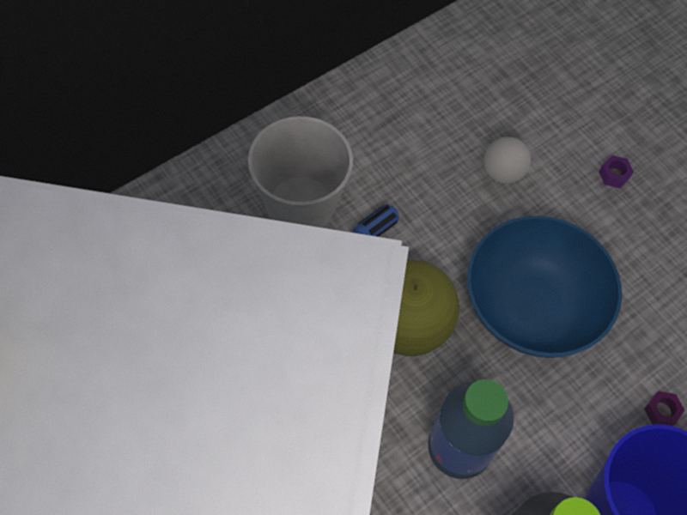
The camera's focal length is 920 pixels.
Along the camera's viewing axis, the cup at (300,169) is 33.5 in out.
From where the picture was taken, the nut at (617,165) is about 34.5 in away.
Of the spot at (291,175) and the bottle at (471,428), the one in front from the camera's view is the bottle at (471,428).
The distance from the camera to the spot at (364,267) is 20.5 in.
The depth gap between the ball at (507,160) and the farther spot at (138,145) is 15.0 in.
